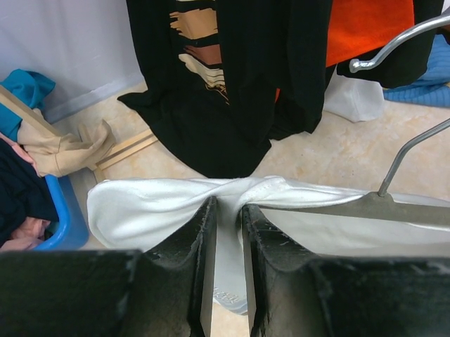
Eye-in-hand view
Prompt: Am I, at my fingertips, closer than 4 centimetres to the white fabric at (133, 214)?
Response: Nope.

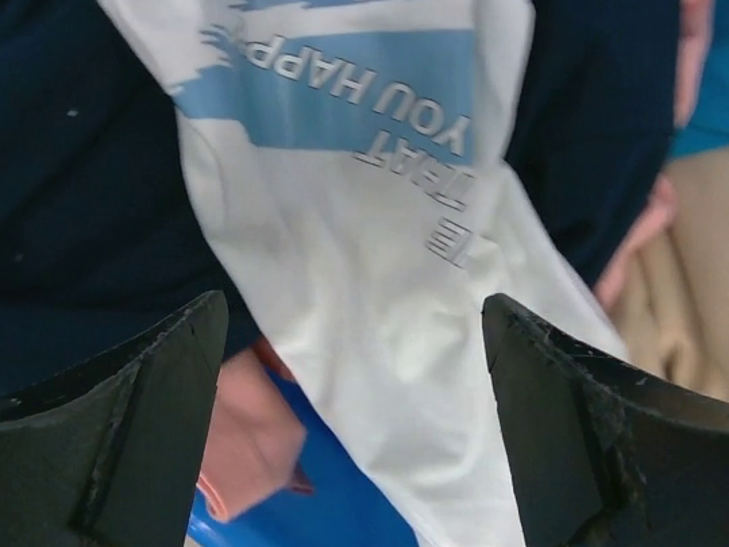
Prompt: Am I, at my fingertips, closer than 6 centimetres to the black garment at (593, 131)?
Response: Nope.

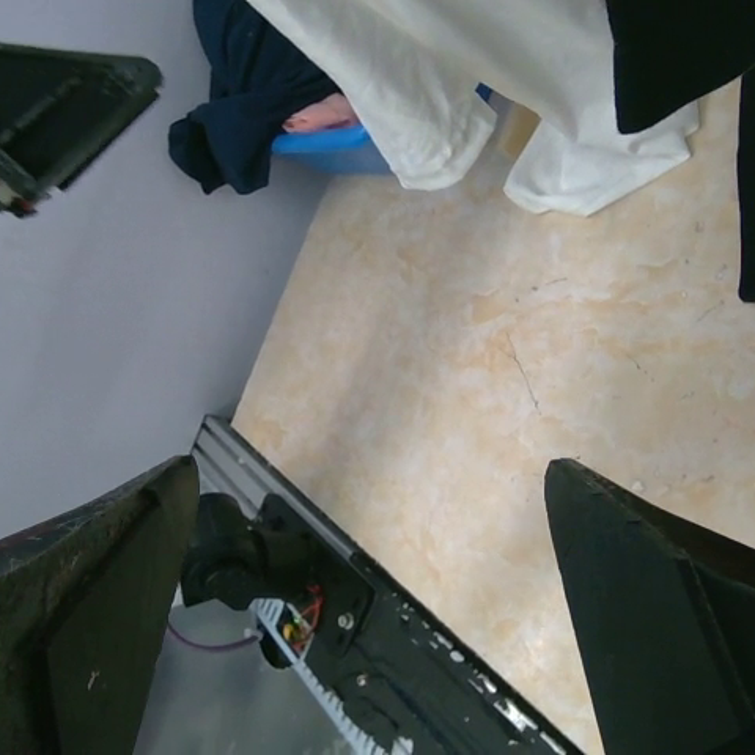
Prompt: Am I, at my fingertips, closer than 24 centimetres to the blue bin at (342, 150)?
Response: Nope.

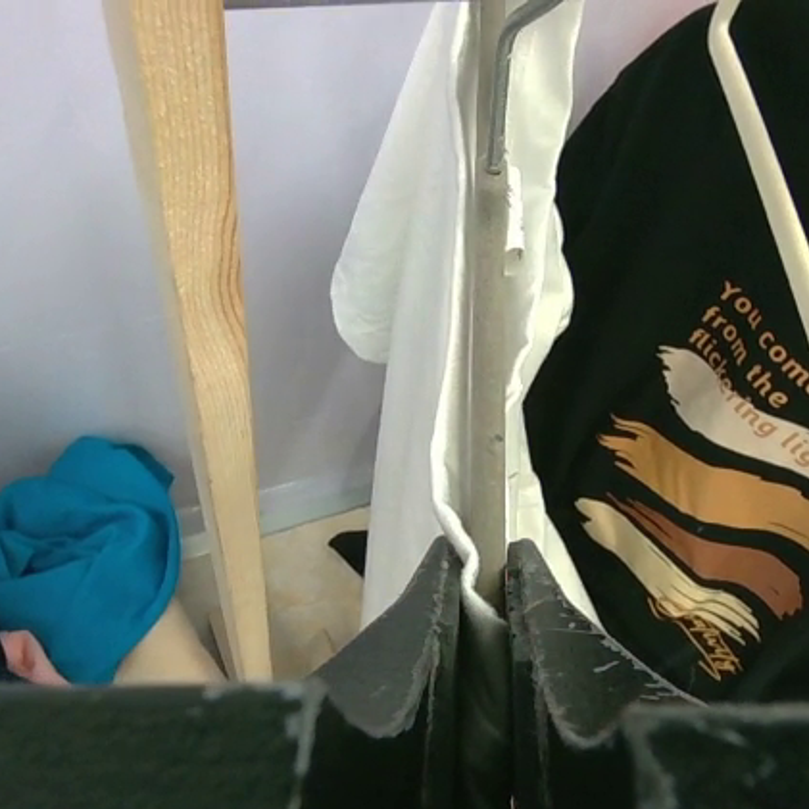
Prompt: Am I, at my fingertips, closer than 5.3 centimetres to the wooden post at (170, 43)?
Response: Nope.

